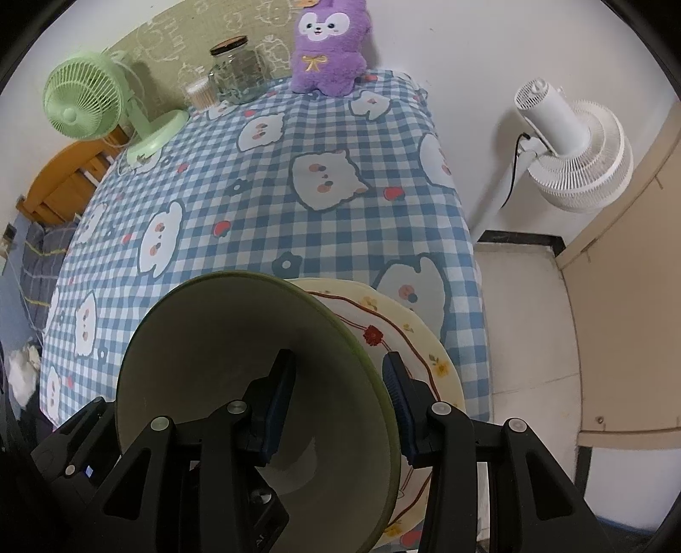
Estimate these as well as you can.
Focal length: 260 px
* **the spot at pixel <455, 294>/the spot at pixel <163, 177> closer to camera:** The spot at pixel <455, 294>.
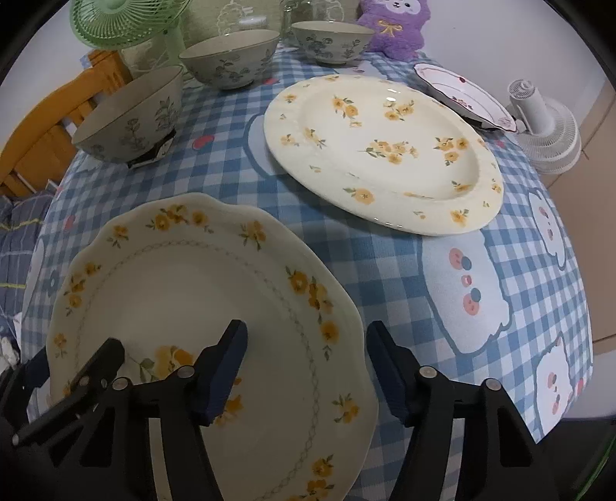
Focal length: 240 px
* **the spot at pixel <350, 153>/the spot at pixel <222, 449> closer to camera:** The spot at pixel <222, 449>.
